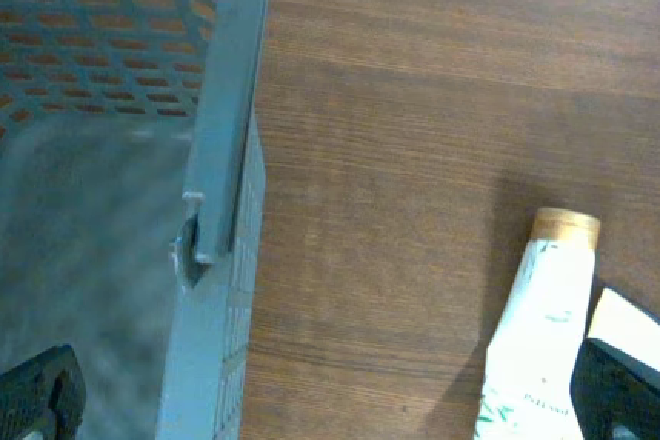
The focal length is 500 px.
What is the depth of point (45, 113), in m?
0.421
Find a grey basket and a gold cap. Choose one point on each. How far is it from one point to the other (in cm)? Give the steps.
Grey basket: at (50, 171), depth: about 41.6 cm
Gold cap: at (563, 225), depth: about 38.6 cm
Gap in the image plane: about 41.9 cm
Depth gap = 41.6 - 38.6 = 3.0 cm
Distance = sqrt(gap in the image plane^2 + depth gap^2) = sqrt(41.9^2 + 3.0^2) = 42.0 cm
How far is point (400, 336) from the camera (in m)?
0.412
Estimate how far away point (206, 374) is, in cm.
15.1
